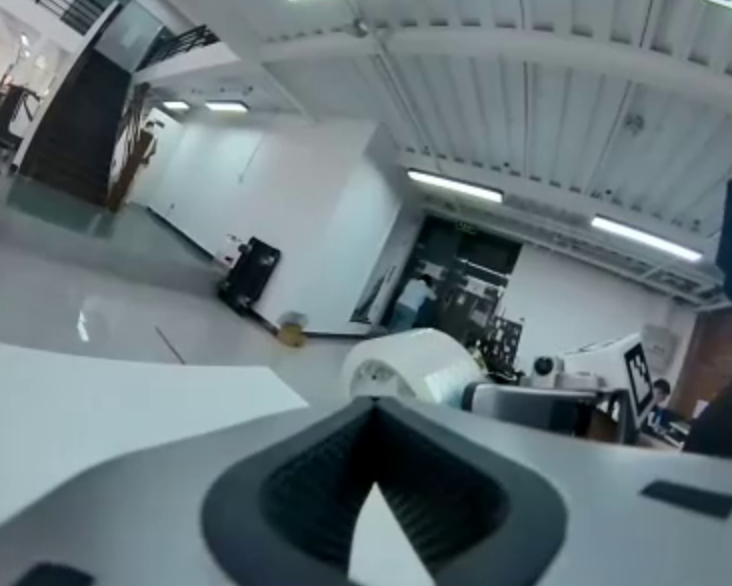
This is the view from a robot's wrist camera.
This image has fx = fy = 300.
From the lens, the surface at (347,49) is about 6.1 feet away.
In this image, the depth of the surface at (587,11) is roughly 3.1 feet.
Comparing how far the surface at (609,277) and the surface at (421,131) are from the camera, the farther is the surface at (609,277).
The z-distance from the camera to the surface at (295,79) is 9.5 feet.
Measured from the camera, the surface at (503,87) is 6.1 feet away.
From the viewpoint of this photo, the surface at (411,149) is 11.8 feet away.
